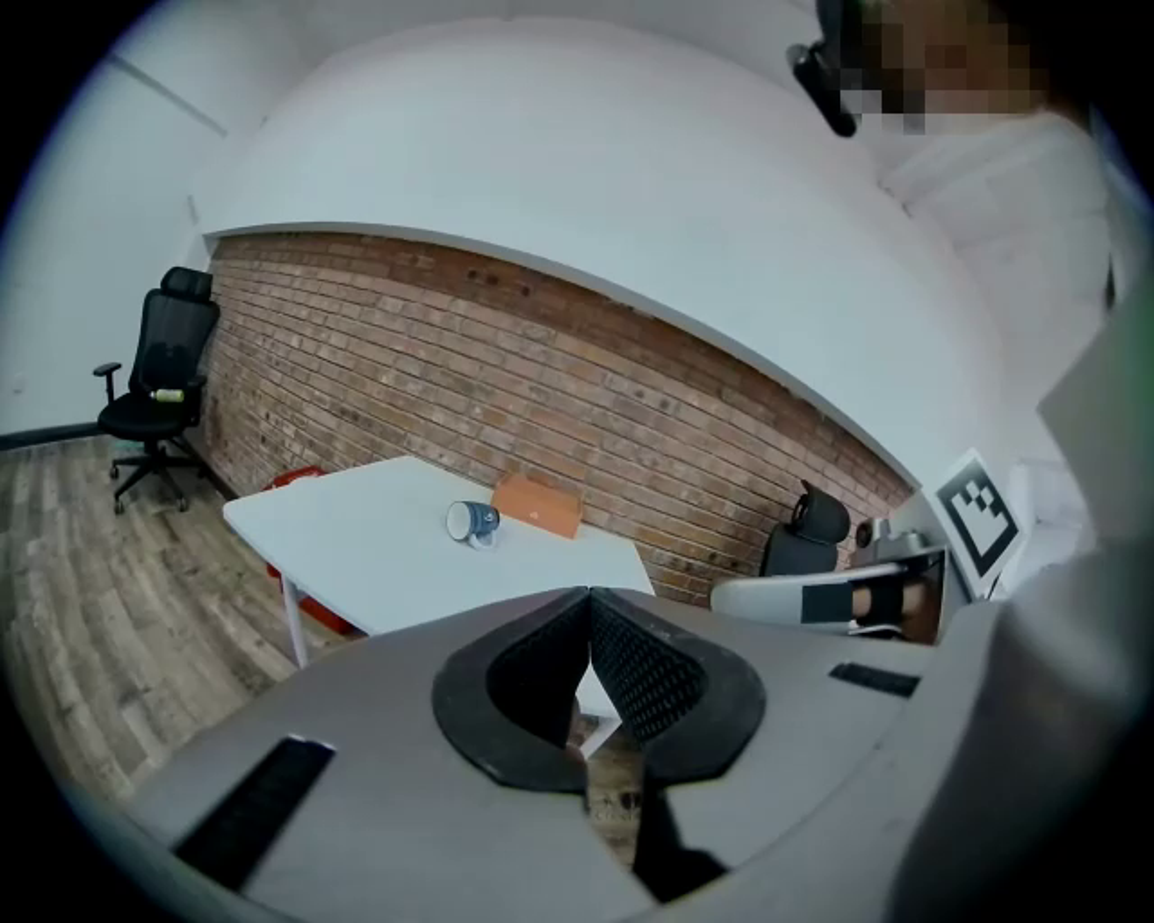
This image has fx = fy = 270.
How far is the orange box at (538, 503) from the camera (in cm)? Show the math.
Real span ~ 22.4 cm
Edge pixels: (497, 489), (579, 518)
Span in pixels = sqrt((579 - 497)**2 + (518 - 489)**2) = 87 px
Distance from the camera = focal length * real span / span in pixels = 270 * 22.4 / 87 = 69.5 cm
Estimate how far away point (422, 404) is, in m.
0.788
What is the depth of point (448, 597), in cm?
35.1
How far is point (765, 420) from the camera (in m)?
0.809
